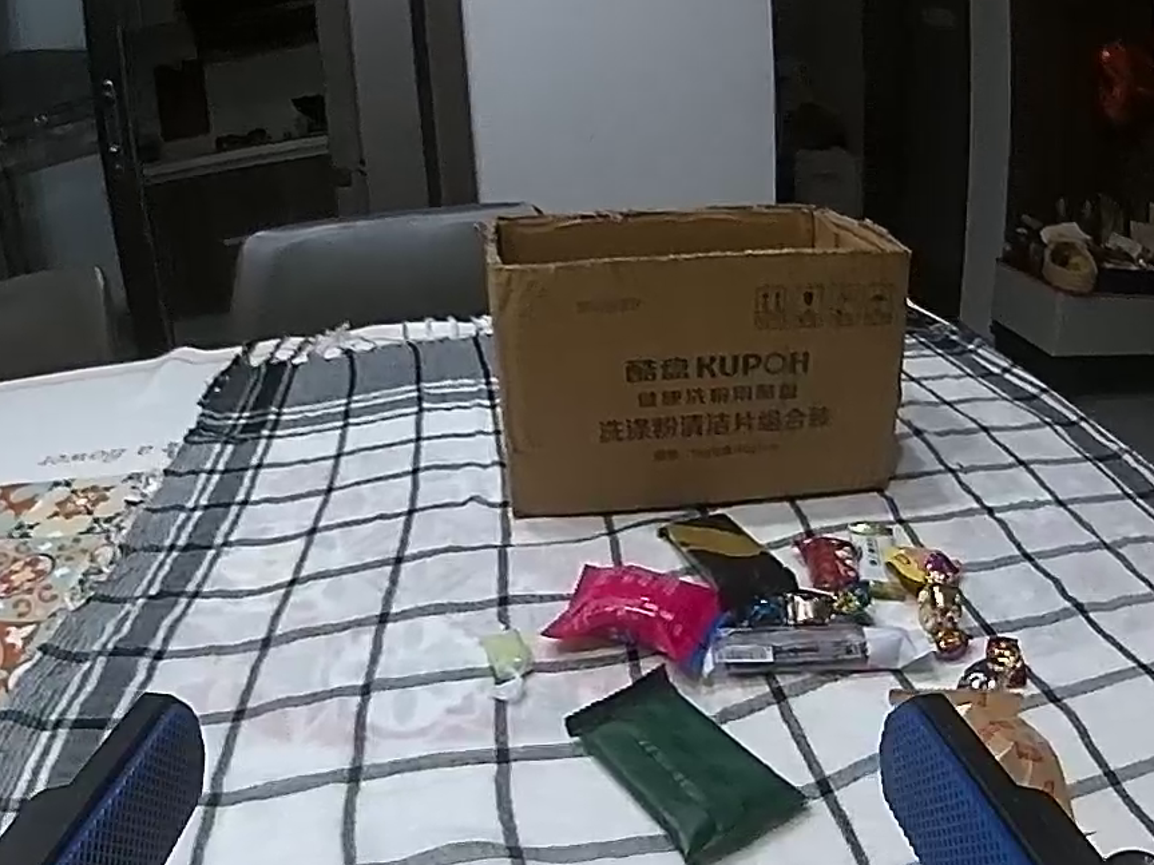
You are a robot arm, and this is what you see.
pos of the long silver bar relative to cam, x right, y down, z forward, in meters
0.117, 0.081, 0.343

